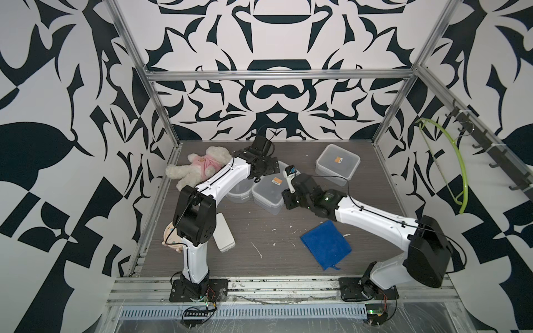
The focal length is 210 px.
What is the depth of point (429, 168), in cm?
86.6
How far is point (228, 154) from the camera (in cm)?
107.4
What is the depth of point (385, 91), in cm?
103.3
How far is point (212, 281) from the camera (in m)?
0.767
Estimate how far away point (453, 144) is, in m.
0.716
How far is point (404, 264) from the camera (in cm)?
48.8
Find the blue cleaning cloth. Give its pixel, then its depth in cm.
(327, 244), 85.1 cm
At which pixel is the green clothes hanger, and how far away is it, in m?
(457, 201), 0.709 m
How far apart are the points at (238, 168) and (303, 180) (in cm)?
19.4
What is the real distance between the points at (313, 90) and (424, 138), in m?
0.519
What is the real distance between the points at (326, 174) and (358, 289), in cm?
48.3
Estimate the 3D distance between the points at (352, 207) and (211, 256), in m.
0.586
